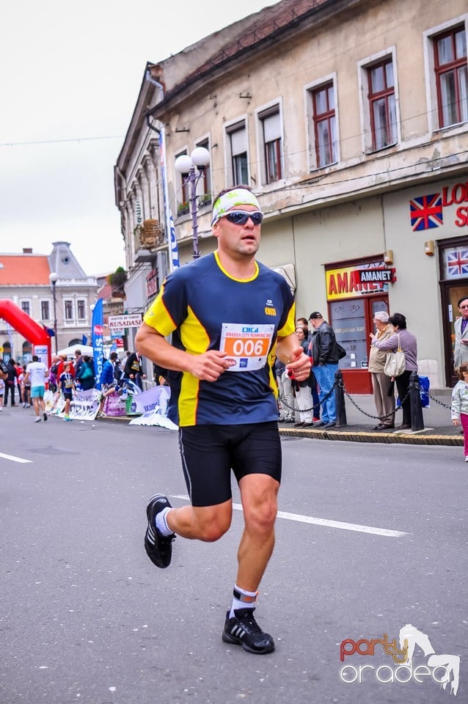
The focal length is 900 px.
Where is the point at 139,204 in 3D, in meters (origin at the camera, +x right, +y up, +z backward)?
(-4.31, 6.68, -40.88)

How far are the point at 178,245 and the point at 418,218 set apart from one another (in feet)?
38.3

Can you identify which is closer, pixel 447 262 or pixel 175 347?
pixel 175 347

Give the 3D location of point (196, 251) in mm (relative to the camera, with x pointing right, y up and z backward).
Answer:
(-805, 2150, -19188)

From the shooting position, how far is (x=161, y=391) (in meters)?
20.0

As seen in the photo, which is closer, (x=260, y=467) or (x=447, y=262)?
(x=260, y=467)

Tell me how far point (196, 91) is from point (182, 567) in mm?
24155

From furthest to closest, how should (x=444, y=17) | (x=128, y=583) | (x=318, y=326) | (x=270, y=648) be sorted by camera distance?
(x=444, y=17), (x=318, y=326), (x=128, y=583), (x=270, y=648)

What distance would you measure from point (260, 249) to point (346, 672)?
73.2ft

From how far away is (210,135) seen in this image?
27516 mm

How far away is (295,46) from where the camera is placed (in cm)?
2316

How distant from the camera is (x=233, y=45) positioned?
92.7ft

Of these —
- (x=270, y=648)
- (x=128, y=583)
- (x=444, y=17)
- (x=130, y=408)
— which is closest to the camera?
(x=270, y=648)

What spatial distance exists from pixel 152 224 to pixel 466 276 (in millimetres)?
17571

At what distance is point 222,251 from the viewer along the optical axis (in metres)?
4.14

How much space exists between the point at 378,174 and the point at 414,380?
8.44 meters

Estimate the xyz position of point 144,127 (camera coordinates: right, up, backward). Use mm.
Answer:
(-3716, 9345, -37531)

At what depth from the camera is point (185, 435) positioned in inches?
160

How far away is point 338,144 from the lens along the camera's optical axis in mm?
21688

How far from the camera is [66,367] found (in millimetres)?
25875

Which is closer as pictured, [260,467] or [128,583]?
[260,467]

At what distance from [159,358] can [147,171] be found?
35660mm

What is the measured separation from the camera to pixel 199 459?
3.99 metres
